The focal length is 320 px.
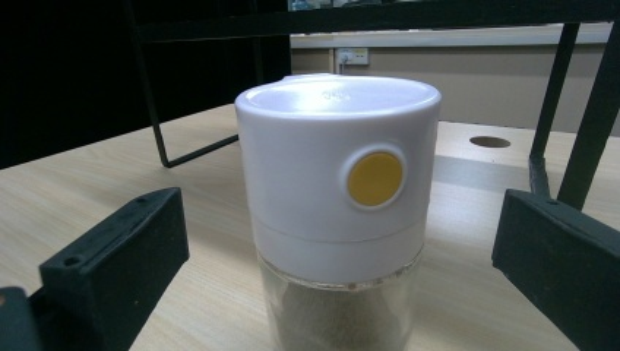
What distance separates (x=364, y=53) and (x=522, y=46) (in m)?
0.723

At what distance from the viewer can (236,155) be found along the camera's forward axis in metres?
0.571

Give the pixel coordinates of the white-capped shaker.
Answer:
(337, 198)

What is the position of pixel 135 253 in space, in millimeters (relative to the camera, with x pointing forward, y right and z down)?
(69, -38, 17)

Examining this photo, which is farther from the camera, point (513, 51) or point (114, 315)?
point (513, 51)

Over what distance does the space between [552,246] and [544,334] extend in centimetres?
18.8

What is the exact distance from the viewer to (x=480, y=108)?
1526 mm

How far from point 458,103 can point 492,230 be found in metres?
1.423

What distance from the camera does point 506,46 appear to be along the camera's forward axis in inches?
54.11

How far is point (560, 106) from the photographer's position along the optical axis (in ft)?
4.446

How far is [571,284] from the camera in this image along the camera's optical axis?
0.070 m

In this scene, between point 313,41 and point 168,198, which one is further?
point 313,41

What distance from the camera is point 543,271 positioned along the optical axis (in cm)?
7.6

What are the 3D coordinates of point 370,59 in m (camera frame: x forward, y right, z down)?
(1.710, 0.330, -0.626)

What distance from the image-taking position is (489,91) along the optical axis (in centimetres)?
147.7

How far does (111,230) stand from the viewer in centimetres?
6.8

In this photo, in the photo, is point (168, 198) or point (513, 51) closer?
point (168, 198)

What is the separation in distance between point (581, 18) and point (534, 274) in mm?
194
